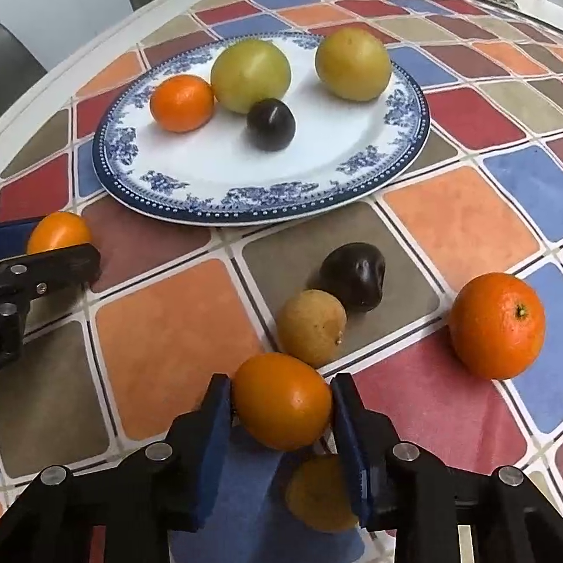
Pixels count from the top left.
In this image, is the dark fruit seen at <352, 273> narrower than 2 in? Write 1 for yes and 0 for no. 1
distance camera the dark fruit seen at <352, 273> The distance from the camera to the dark fruit seen at <352, 273> is 5.2 in.
Need depth of the blue-and-white patterned plate seen at <205, 175> from the camera. Looking through the camera, the blue-and-white patterned plate seen at <205, 175> is about 7.3 in away.
Which is at less depth: the tan speckled round fruit seen at <312, 318> or the small yellow fruit seen at <352, 62>? Of the tan speckled round fruit seen at <312, 318> and the small yellow fruit seen at <352, 62>, the one in front from the camera's view is the tan speckled round fruit.
